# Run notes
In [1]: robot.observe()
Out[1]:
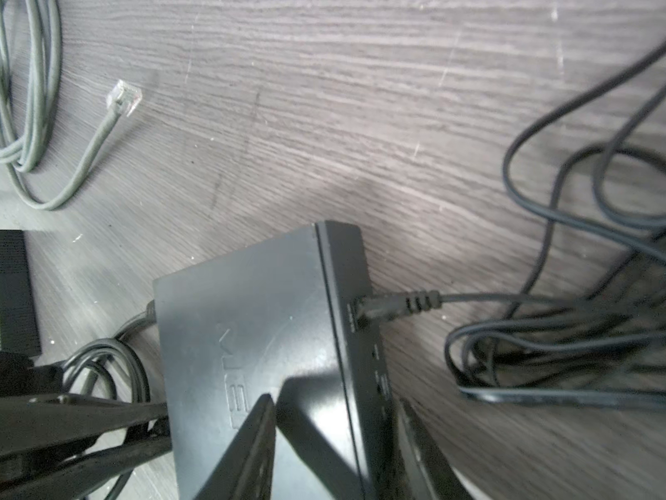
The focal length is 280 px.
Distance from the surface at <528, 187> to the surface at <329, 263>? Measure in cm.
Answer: 6.1 centimeters
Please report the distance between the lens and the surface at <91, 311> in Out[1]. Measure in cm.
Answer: 23.8 centimeters
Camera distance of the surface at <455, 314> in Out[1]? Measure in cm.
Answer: 8.8 centimeters
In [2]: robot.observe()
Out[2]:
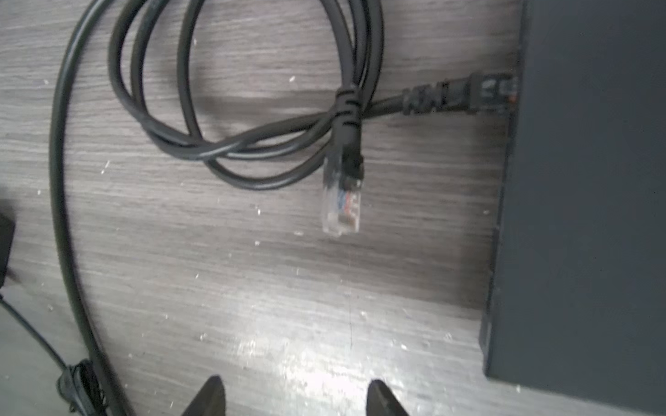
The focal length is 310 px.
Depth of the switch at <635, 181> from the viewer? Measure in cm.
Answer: 9.4 centimeters
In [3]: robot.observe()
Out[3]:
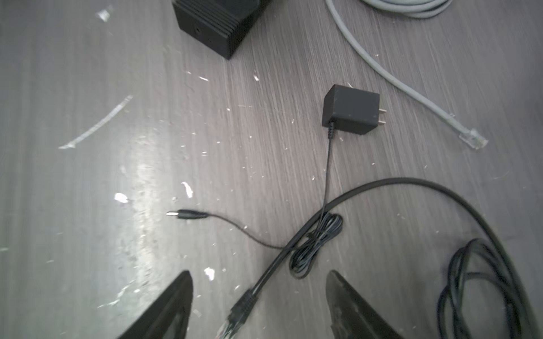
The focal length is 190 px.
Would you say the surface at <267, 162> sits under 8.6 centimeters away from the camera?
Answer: no
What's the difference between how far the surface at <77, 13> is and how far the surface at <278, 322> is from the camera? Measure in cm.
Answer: 3.6 centimeters
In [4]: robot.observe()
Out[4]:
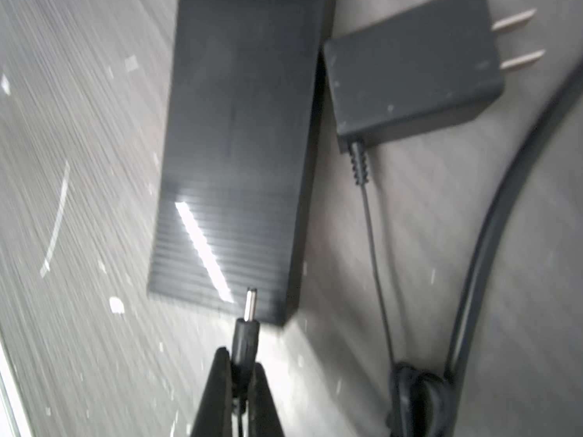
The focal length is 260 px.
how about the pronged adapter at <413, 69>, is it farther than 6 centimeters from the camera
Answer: yes
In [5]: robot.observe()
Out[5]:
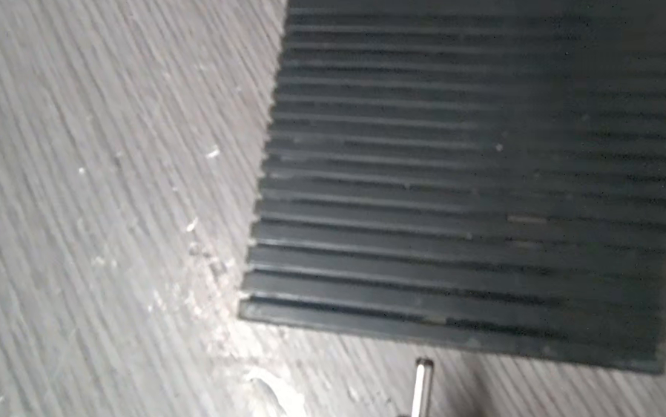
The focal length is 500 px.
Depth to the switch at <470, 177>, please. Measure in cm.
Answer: 8.0 centimeters
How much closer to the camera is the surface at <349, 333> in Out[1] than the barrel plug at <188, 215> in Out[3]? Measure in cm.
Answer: 9.4 centimeters
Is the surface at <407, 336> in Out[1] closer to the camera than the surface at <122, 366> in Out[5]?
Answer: yes
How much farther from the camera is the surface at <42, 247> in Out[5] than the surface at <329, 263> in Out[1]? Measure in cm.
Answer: 5.2 centimeters
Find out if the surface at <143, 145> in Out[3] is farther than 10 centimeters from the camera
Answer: yes
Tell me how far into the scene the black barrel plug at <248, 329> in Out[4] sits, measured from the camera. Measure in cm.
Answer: 7.9 centimeters
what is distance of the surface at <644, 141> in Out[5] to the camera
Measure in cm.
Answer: 7.1 centimeters
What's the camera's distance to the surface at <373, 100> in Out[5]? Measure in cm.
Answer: 8.9 centimeters
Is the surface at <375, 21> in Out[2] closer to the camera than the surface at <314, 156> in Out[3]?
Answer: yes
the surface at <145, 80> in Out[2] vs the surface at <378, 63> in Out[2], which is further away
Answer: the surface at <145, 80> in Out[2]
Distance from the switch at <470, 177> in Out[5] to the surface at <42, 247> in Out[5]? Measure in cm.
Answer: 10.8 centimeters
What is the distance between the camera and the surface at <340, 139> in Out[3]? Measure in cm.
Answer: 21.1 centimeters
